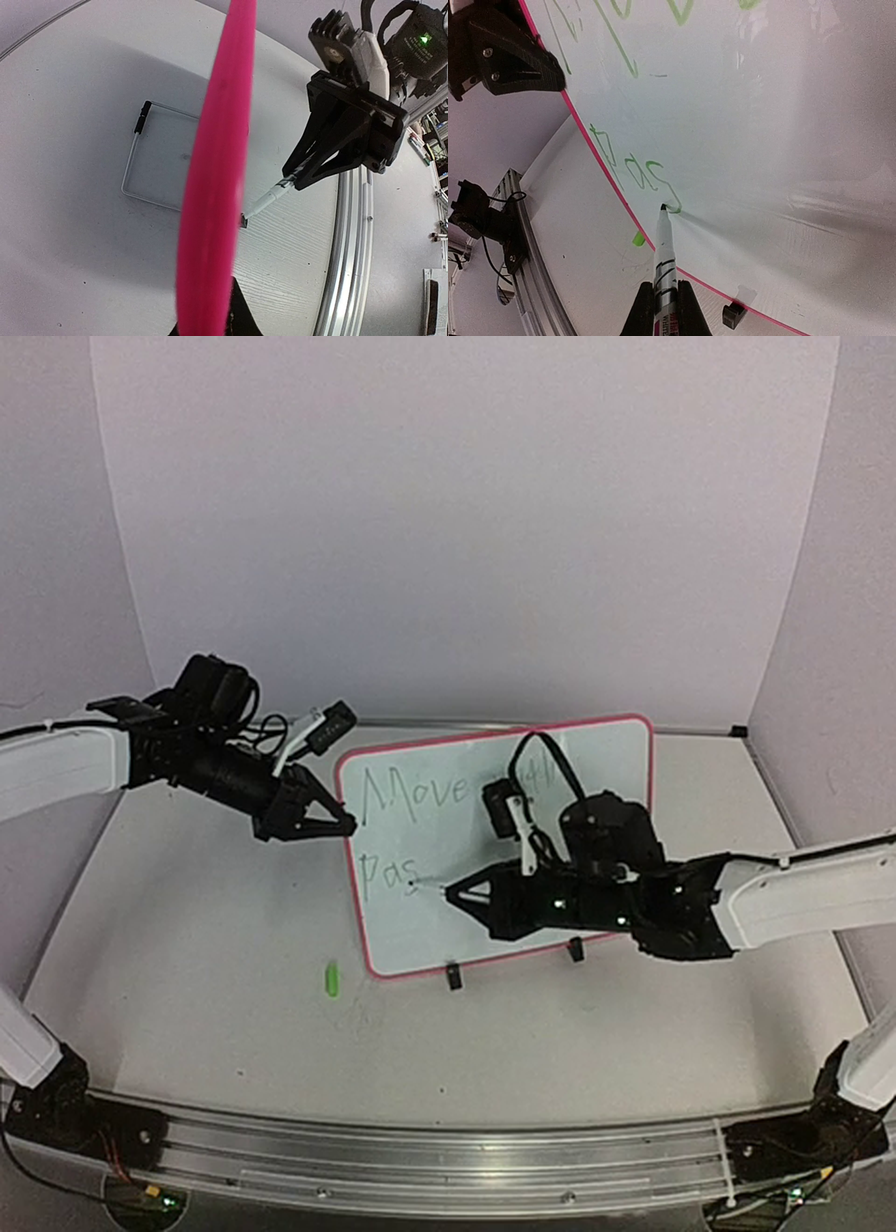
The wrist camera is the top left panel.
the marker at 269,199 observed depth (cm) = 18.6
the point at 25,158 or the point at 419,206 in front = point at 25,158
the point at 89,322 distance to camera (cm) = 20.3
